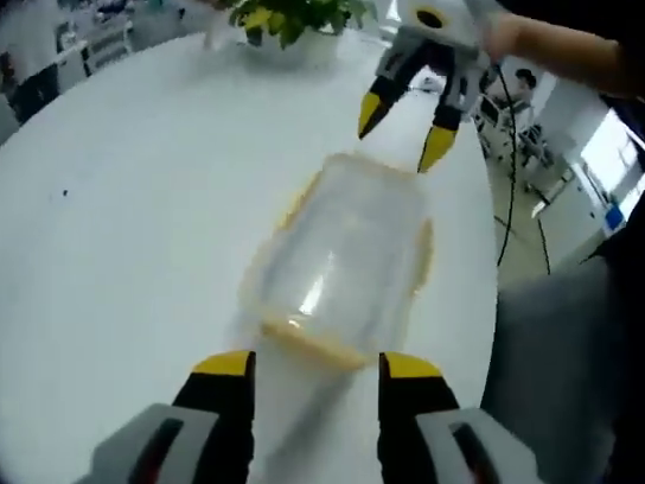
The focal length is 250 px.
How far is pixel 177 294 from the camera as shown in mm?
194

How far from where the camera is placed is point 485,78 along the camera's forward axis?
155 millimetres

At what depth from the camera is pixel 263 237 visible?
24.7 centimetres

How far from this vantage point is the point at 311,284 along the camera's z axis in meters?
0.233

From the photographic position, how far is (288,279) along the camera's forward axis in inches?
9.04

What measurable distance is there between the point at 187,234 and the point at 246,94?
12.83 inches

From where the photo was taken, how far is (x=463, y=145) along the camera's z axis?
0.508 m

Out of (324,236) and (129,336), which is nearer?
(129,336)

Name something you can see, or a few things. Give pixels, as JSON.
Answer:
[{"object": "round white table", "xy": [97, 252]}, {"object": "clear plastic food container", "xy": [340, 254]}]

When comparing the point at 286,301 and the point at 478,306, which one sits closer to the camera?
the point at 286,301

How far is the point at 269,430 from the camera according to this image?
0.501 feet

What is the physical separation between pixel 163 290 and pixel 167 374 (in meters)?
0.077

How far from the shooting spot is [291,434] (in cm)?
15.4

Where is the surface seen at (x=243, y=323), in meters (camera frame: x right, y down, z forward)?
(-0.067, 0.069, 0.197)

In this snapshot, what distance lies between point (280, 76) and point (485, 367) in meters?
0.657

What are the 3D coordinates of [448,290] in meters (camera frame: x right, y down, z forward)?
(0.150, 0.057, 0.267)

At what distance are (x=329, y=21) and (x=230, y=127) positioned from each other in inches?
15.61

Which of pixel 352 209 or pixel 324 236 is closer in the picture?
pixel 324 236
